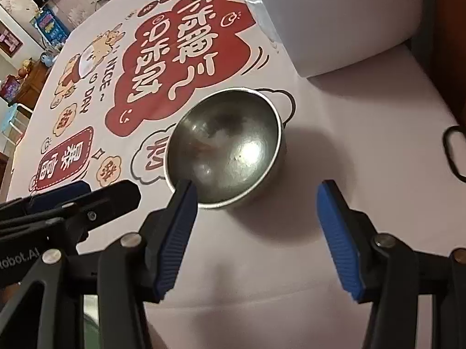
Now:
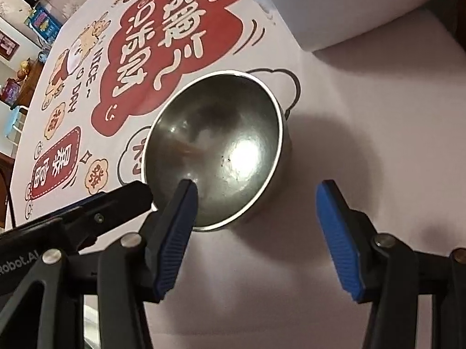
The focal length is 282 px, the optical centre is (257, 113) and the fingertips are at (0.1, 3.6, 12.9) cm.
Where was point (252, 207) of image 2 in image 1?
[250, 193]
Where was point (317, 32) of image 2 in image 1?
[312, 62]
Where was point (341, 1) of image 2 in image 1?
[332, 39]
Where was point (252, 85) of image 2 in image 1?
[260, 100]
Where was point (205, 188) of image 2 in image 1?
[215, 177]
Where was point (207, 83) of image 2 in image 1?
[223, 96]
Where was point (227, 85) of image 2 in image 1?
[240, 98]
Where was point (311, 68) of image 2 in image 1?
[305, 90]
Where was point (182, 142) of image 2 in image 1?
[200, 140]
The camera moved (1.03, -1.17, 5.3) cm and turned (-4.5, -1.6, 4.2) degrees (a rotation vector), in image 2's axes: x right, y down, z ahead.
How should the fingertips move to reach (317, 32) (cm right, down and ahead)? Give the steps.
Match in image 1: (312, 62)
Lens distortion: small
Corrected for the turn = (312, 62) rotated by (4.5, 1.6, -4.2) degrees = (316, 34)
Shift in y = 34 - 32 = 2 px, too small to triangulate
Depth ~ 19.6 cm
Right of the camera ~ 4.4 cm
Down from the camera ~ -5.9 cm
From the fingertips = (right, down, depth) - fingertips = (4.4, -5.9, 19.6) - (0.1, 3.6, 12.9) = (4.3, -9.5, 6.7) cm
Is that point where the fingertips would close? no
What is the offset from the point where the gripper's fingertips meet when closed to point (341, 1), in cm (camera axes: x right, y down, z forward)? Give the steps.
Match in image 1: (332, 39)
Lens distortion: too large to triangulate
Depth ~ 17.3 cm
Right of the camera ~ 5.7 cm
Down from the camera ~ -7.5 cm
From the fingertips = (right, down, depth) - fingertips = (5.7, -7.5, 17.3) - (0.1, 3.6, 12.9) = (5.6, -11.1, 4.4) cm
Is that point where the fingertips would close? no
